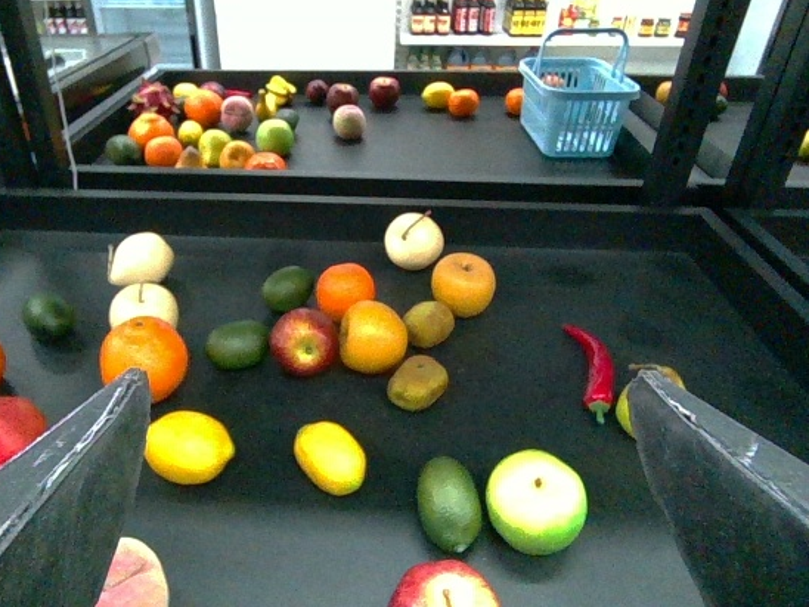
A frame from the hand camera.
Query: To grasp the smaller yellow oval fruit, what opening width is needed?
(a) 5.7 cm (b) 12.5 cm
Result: a
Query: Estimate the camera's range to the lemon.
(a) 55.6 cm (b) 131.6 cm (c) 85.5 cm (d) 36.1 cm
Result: a
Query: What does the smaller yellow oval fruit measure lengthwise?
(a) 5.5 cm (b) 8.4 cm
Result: b
